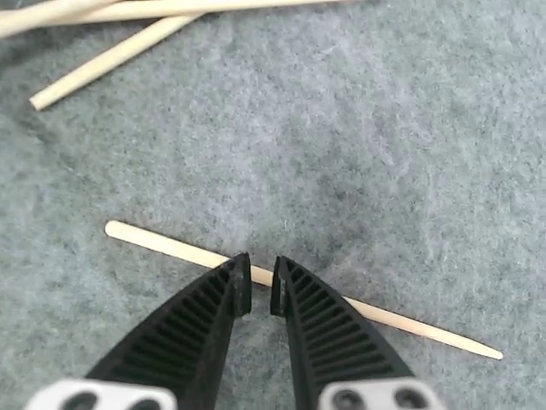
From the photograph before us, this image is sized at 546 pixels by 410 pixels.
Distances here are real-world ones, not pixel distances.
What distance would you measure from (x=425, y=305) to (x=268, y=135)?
4.15 inches

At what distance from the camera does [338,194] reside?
0.169m

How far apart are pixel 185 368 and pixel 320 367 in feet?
0.094

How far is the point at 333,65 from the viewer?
17.8 cm

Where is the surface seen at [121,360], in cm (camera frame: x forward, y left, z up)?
(8.1, 3.3, -3.3)

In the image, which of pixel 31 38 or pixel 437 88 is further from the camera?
pixel 437 88

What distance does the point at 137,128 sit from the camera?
0.463ft

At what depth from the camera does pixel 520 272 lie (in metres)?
0.203

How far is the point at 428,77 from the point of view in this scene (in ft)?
0.653

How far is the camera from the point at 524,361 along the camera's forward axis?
19.6cm

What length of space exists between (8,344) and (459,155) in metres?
0.205

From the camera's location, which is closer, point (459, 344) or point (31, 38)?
point (31, 38)

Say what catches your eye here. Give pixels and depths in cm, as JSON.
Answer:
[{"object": "chopstick", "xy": [171, 246], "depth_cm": 13.7}]

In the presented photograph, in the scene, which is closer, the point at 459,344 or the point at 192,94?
the point at 192,94

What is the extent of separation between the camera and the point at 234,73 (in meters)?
0.159

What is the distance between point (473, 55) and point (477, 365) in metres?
0.162

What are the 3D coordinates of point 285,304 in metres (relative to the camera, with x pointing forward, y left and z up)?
(0.116, -0.001, -0.030)

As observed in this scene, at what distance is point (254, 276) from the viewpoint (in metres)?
0.147
